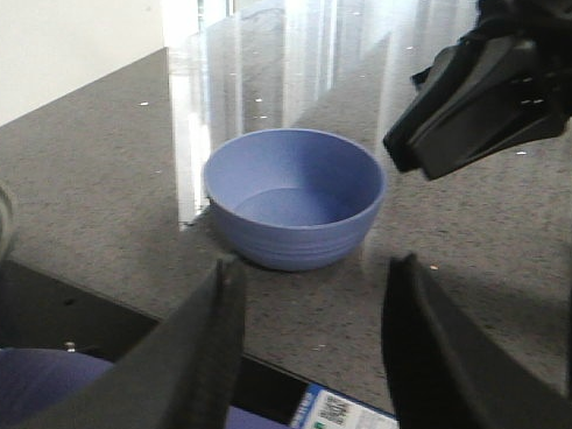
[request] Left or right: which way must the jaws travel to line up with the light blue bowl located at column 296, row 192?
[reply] Left
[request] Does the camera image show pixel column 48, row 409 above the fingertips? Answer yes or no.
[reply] No
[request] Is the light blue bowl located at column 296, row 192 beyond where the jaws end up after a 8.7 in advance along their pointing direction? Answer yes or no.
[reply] Yes
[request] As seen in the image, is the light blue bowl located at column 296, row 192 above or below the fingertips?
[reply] Above
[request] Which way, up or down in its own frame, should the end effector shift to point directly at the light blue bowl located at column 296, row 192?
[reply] Down
